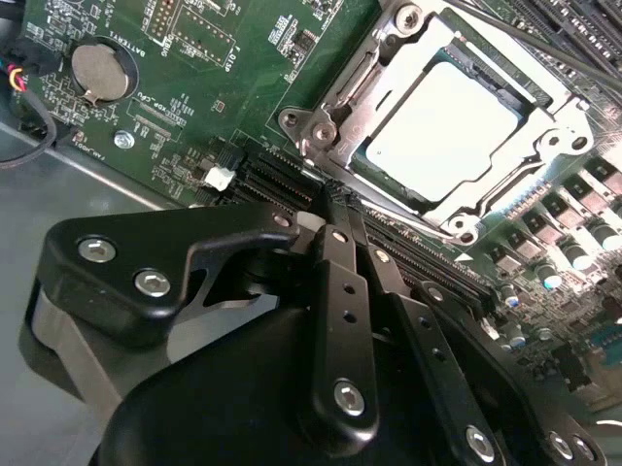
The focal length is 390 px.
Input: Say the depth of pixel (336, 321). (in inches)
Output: 3.1 in, roughly.
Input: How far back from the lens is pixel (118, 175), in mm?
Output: Approximately 166 mm.
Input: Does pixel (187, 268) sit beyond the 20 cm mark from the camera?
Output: no
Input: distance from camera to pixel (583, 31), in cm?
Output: It's roughly 12.1 cm from the lens.
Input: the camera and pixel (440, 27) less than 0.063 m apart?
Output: no
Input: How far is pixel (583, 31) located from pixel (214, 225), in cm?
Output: Best guess: 13.0 cm.
